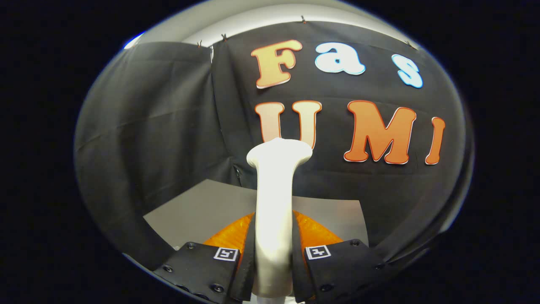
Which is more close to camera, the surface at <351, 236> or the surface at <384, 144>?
The surface at <351, 236>
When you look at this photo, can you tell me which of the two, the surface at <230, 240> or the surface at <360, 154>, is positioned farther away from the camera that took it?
The surface at <360, 154>
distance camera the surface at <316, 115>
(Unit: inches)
About 24.1 inches
